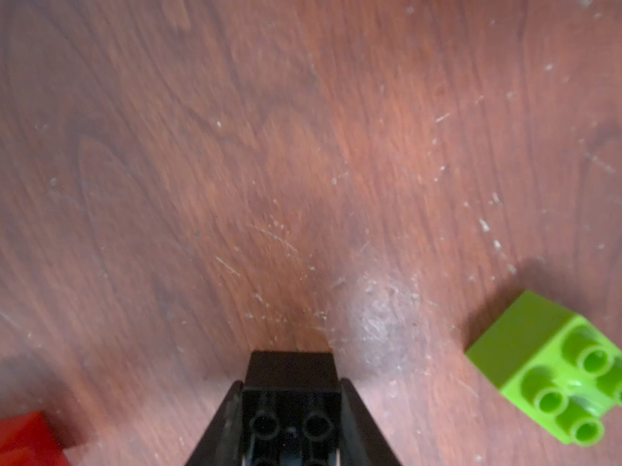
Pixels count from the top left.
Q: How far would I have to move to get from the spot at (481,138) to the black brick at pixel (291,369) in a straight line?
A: A straight line from the spot at (481,138) to the black brick at pixel (291,369) would be 0.097 m long.
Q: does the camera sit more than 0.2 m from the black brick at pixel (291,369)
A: No
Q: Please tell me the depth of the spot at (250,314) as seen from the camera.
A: From the viewpoint of this photo, the spot at (250,314) is 0.098 m away.
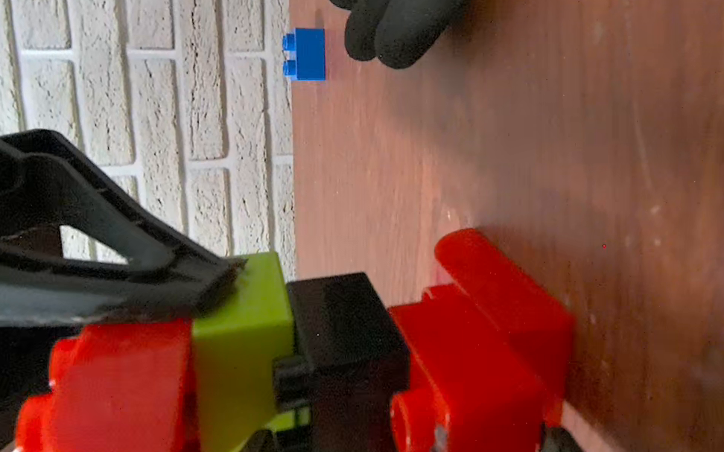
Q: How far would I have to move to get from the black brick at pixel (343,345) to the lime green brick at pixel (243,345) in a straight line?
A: A straight line from the black brick at pixel (343,345) to the lime green brick at pixel (243,345) would be 0.024 m long.
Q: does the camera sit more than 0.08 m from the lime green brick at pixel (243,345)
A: Yes
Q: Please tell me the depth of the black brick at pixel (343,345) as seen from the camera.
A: From the viewpoint of this photo, the black brick at pixel (343,345) is 0.106 m away.
